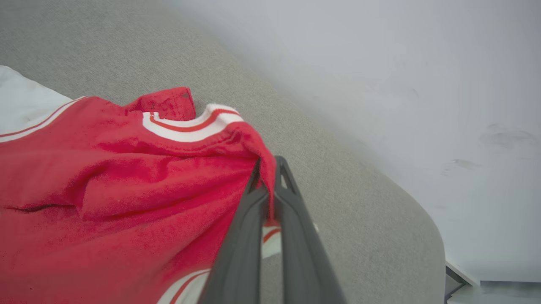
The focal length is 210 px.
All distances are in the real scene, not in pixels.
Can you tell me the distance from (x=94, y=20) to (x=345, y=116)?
0.52m

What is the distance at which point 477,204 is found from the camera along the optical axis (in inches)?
19.26

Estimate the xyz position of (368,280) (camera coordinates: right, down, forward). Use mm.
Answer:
(126, 168, 256)

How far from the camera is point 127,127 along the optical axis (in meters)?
0.21

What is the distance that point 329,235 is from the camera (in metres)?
0.26

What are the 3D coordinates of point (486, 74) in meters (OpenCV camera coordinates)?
(0.364, -0.127, 0.324)

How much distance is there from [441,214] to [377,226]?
1.432 feet

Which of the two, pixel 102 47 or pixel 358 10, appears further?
pixel 358 10

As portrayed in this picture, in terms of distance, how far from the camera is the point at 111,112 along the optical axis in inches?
8.60

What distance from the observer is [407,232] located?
319 millimetres

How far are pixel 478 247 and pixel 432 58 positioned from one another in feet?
1.99

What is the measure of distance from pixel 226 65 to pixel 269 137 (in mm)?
152

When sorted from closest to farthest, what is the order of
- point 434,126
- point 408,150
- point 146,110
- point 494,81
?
point 146,110 < point 494,81 < point 434,126 < point 408,150

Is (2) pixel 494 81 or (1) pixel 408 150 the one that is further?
(1) pixel 408 150

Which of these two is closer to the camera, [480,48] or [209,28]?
[480,48]

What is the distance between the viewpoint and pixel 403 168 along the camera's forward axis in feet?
1.76

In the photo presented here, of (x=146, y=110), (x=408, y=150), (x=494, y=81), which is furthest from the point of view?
(x=408, y=150)

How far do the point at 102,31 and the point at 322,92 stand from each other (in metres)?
0.43

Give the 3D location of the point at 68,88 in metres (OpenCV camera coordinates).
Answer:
(-0.234, -0.071, 0.229)

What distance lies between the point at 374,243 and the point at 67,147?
37.5cm

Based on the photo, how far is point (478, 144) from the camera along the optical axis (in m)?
0.40

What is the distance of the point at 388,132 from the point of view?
1.603 feet

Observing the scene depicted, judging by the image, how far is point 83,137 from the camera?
19.6 centimetres
